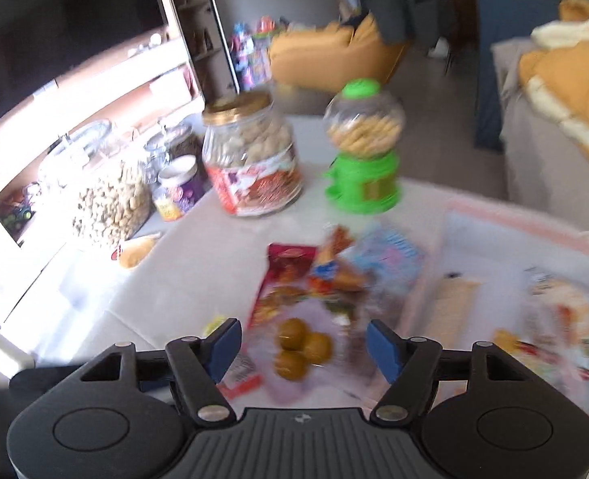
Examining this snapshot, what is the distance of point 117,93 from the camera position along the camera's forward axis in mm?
1568

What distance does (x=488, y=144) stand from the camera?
4.266 feet

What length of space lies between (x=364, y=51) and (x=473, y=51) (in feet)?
5.536

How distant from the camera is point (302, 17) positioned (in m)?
3.097

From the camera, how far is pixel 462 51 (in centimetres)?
206.3

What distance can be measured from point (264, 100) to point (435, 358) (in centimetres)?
31.9

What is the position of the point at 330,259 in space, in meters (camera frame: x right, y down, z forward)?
(0.032, 0.017, 0.268)

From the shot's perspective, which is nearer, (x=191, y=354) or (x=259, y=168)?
(x=191, y=354)

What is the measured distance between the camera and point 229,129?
32.3 centimetres

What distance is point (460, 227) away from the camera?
25.8cm

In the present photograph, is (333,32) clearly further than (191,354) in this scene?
Yes

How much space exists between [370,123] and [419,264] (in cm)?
14.9

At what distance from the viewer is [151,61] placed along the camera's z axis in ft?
5.483

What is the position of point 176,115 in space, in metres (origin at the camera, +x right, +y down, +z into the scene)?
(-0.893, -0.936, 2.015)

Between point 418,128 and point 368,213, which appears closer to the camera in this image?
point 368,213

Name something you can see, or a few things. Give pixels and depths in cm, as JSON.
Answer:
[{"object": "small orange-blue packet", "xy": [335, 263], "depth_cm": 26.2}, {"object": "pale blue-pink packet", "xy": [391, 254], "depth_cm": 26.5}, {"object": "pale pink rectangular box", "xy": [533, 226], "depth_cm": 21.0}, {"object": "red printed bag", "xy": [284, 271], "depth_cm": 28.8}]

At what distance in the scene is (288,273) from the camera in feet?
0.938

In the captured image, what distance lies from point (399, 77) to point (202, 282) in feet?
8.925
